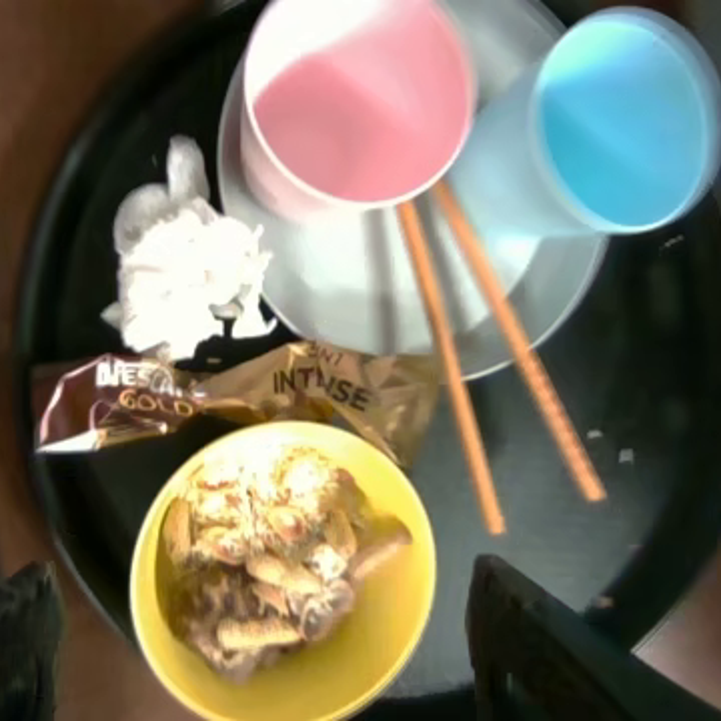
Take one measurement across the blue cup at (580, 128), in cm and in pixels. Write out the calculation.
True size ≈ 7.5 cm
Edge pixels: (528, 70), (666, 223)
Size in pixels = √((666 - 528)² + (223 - 70)²) = 206 px
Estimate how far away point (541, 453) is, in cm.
32.3
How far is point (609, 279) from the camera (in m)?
0.329
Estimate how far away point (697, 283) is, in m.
0.337
